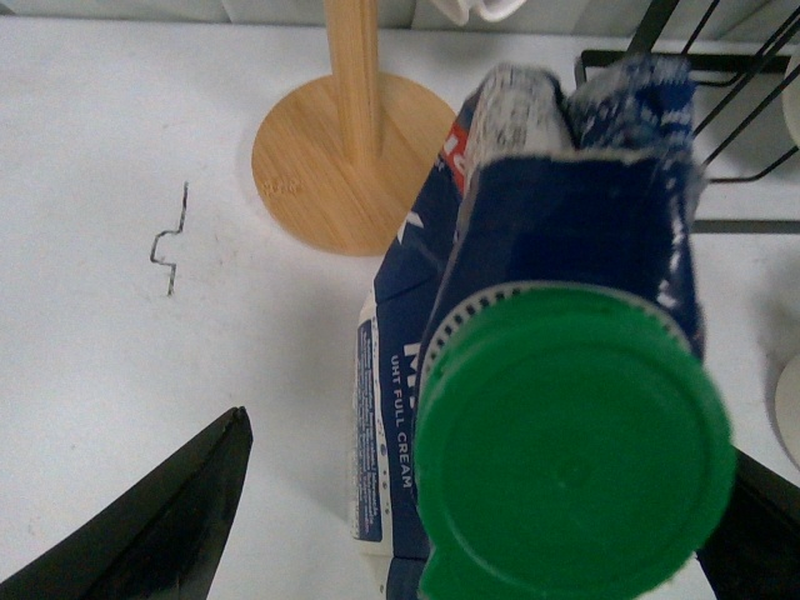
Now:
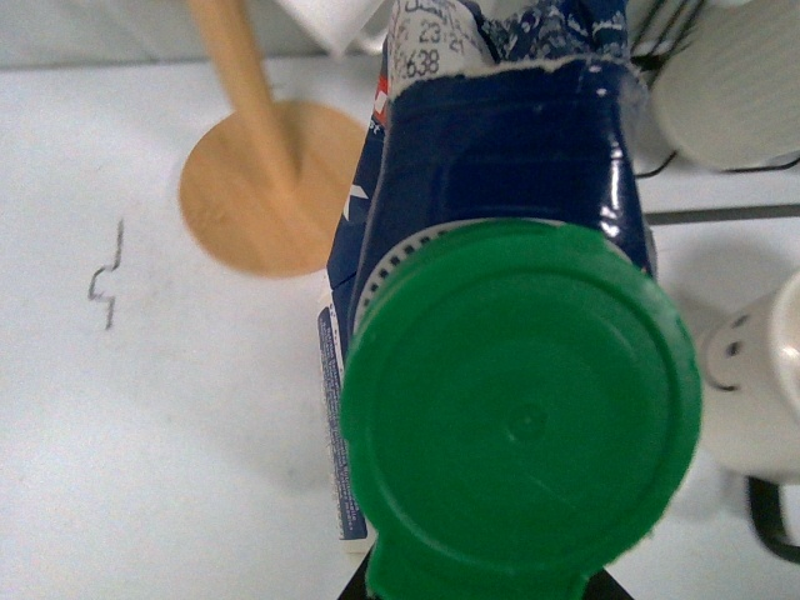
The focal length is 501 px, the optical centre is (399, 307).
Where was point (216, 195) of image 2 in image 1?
[292, 164]
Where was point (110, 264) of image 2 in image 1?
[174, 227]
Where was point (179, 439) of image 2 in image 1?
hidden
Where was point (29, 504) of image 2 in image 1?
[79, 473]
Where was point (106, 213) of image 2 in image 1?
[172, 173]
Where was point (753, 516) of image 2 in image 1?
out of view
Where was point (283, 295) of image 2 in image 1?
[356, 275]
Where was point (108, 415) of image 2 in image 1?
[165, 387]
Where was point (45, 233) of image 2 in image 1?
[107, 189]
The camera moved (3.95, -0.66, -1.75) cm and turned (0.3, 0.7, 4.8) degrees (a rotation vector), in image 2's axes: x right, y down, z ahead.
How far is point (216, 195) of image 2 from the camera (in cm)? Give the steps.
In image 1: (292, 164)
Lens distortion: small
Corrected for the turn = (292, 164) rotated by (-0.3, -0.7, -4.8) degrees = (274, 176)
Disparity in x = 274 - 216 = 58 px
Pixels from centre = 274 - 399 = -125 px
Depth = (focal length * move right - pixels from centre * move ahead) / disparity = (501 * 3.95 - (-125) * (-1.75)) / 58 = (1978.95 - 218.75) / 58 = 1760.2 / 58 = 30.3 cm
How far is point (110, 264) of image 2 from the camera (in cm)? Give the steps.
In image 1: (174, 227)
Lens distortion: small
Corrected for the turn = (174, 227) rotated by (-0.3, -0.7, -4.8) degrees = (161, 249)
Disparity in x = 161 - 110 = 51 px
Pixels from centre = 161 - 399 = -238 px
Depth = (focal length * move right - pixels from centre * move ahead) / disparity = (501 * 3.95 - (-238) * (-1.75)) / 51 = (1978.95 - 416.5) / 51 = 1562.45 / 51 = 30.6 cm
